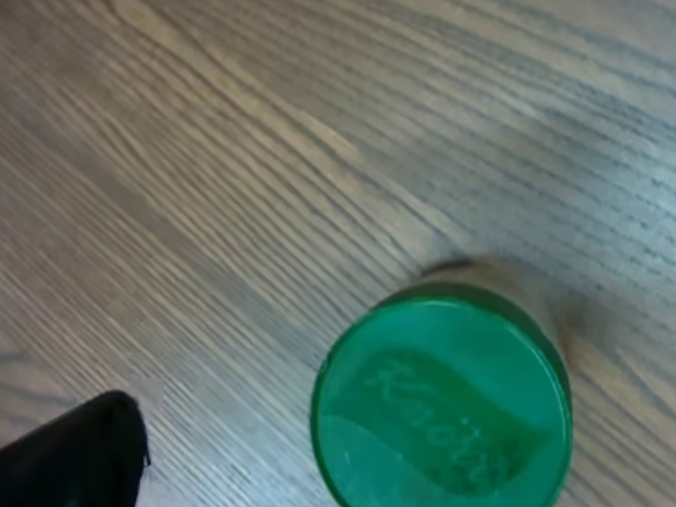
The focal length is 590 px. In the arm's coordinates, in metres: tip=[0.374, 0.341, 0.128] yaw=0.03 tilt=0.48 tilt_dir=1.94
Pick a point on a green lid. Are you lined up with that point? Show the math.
Green lid: pixel (444, 391)
Spot straight below the gripper: (454, 357)
Gap right in the picture ≈ -0.002 m
Gap up in the picture ≈ -0.008 m
Picture right, in the arm's axes = (cos(yaw), sin(yaw)) = (cos(0.03), sin(0.03)) = (1.000, 0.030)
Picture up, in the arm's axes = (-sin(yaw), cos(yaw)) = (-0.030, 1.000)
Move = gap right · picture right + gap up · picture up = -0.002 · (1.000, 0.030) + (-0.008) · (-0.030, 1.000) = (-0.002, -0.008) m
Target = tip + move = (0.374, 0.341) + (-0.002, -0.008) = (0.372, 0.333) m
Length of the move = √((-0.002)² + (-0.008)²) = 0.008 m
Lined up (within 0.02 m)? 0.008 < 0.02, so yes
